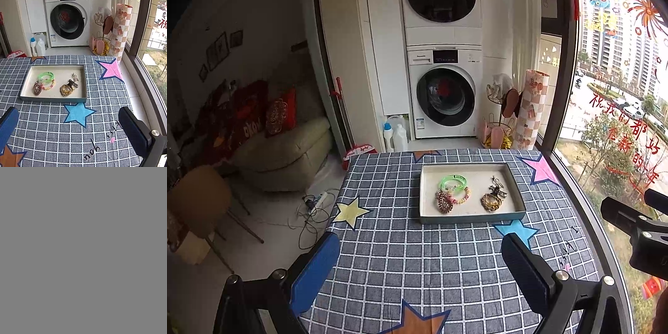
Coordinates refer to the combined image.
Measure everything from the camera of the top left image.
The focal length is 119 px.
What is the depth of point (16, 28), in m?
1.227
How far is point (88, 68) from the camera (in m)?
0.637
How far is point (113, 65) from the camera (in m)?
0.644
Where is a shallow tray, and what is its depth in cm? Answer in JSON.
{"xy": [52, 99], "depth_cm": 47.7}
